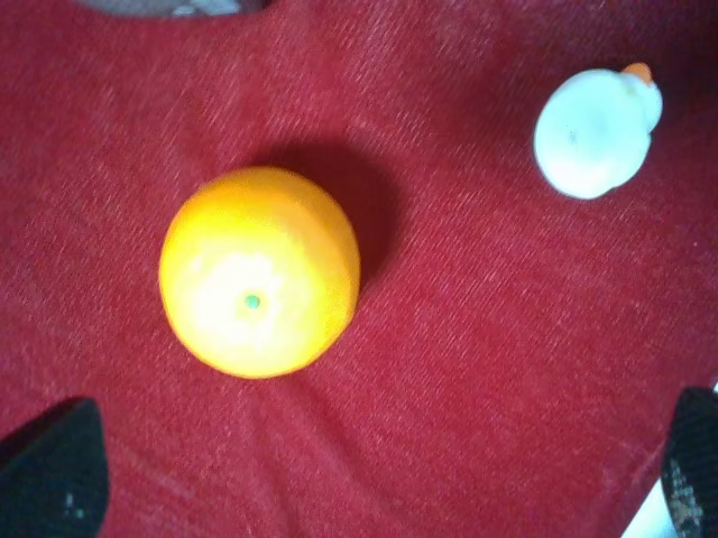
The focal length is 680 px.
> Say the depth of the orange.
about 233mm
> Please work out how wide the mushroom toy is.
about 43mm
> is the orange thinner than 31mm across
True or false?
false
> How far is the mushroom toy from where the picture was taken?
about 263mm
